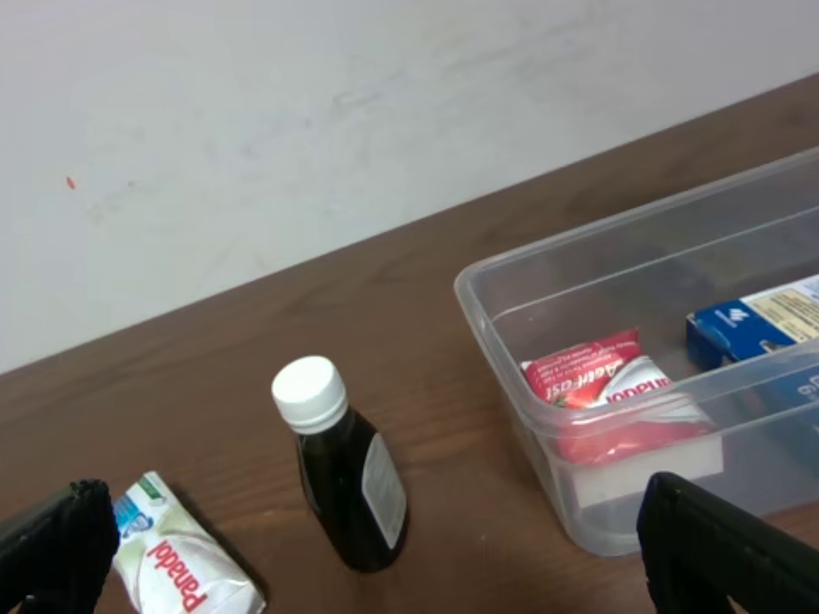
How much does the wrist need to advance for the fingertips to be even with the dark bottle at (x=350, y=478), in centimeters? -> Around 12.1 centimeters
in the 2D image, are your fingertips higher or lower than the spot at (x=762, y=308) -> Lower
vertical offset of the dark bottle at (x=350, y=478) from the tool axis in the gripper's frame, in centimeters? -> Down: 10.7 centimeters
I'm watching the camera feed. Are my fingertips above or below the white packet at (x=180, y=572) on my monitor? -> Above
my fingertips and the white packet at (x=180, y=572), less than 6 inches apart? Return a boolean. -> False
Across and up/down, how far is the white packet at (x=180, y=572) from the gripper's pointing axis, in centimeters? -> Left: 9.2 centimeters, down: 16.8 centimeters
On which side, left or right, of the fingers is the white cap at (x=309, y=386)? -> Left
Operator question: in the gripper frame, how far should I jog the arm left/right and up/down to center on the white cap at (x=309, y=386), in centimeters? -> Left: 2.3 centimeters, down: 6.2 centimeters
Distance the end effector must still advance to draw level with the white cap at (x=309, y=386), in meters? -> Around 0.128 meters
